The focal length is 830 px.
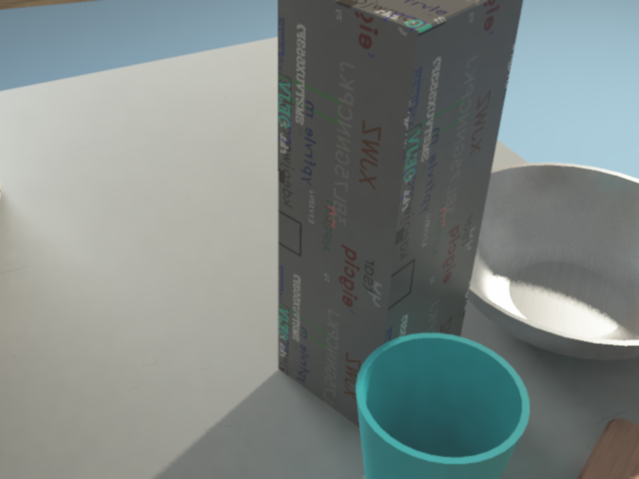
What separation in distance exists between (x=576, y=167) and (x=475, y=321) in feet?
0.433

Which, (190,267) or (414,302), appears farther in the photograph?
(190,267)

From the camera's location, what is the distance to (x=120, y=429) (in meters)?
0.423

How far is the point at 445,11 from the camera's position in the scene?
30.4 centimetres

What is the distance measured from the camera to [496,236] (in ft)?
1.769

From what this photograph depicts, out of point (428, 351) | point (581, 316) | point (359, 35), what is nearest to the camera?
point (359, 35)

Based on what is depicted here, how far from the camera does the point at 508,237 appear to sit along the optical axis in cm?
54.3

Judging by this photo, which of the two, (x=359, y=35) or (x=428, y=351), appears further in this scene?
(x=428, y=351)

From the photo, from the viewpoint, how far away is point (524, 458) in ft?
1.370

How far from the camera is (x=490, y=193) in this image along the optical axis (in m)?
0.540

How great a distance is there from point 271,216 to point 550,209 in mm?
187

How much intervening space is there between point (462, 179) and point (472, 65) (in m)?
0.058

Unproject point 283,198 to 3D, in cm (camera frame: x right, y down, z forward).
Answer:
(-1.7, -1.9, 38.6)

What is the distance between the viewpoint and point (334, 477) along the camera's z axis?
1.327ft

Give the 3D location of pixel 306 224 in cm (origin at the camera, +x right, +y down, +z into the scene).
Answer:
(-0.6, -0.7, 38.3)

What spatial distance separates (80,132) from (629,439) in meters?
0.459

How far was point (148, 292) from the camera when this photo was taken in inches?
19.97
